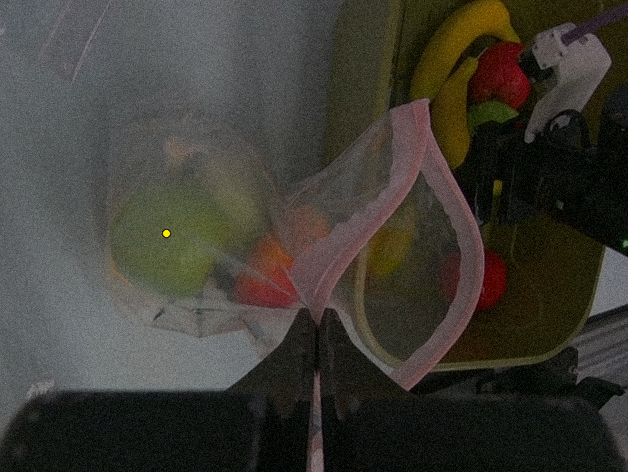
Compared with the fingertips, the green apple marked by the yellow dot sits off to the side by 4.9 inches left.
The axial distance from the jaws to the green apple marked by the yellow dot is 6.2 inches.
